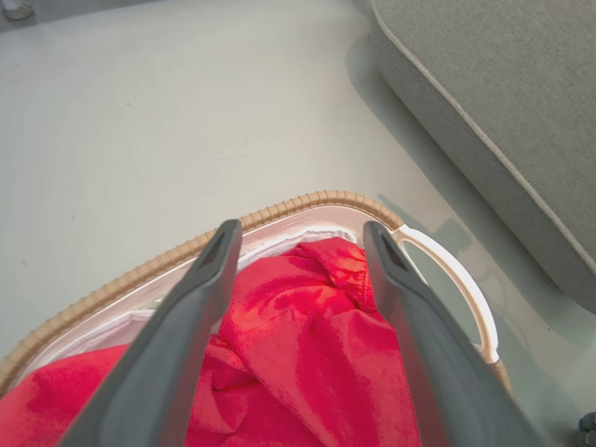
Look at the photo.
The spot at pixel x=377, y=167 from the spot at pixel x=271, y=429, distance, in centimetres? 36.2
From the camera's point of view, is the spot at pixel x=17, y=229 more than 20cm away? Yes.
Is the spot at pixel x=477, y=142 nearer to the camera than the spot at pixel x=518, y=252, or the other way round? spot at pixel x=477, y=142
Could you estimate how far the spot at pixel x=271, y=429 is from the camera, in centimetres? 20.2
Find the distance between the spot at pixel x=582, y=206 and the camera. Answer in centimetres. 31.0
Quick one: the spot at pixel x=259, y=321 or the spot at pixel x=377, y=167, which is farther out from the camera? spot at pixel x=377, y=167
